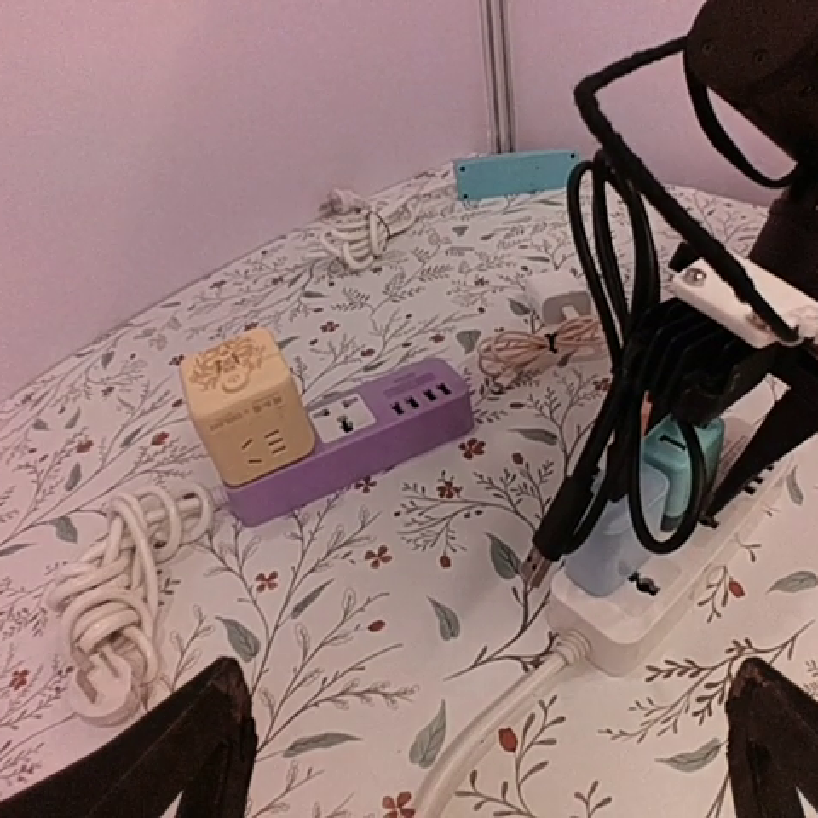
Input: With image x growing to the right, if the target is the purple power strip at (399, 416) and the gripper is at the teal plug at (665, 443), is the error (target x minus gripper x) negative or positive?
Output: negative
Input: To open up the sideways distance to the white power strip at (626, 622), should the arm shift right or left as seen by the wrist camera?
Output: left
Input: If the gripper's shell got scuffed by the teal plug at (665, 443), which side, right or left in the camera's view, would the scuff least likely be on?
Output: left
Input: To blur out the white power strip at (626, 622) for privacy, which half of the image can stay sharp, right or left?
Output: left
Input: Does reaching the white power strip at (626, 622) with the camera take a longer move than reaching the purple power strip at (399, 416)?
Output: no
